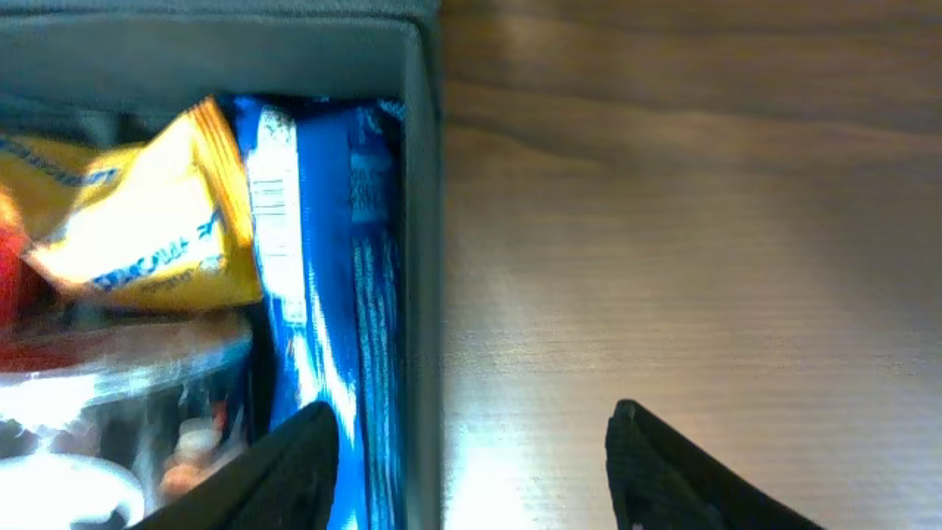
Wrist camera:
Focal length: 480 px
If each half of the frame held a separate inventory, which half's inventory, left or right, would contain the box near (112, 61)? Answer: left
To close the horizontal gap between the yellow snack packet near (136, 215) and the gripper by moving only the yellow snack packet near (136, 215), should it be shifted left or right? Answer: right
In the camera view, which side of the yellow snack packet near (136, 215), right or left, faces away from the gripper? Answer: left
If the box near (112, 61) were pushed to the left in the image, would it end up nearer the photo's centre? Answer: no
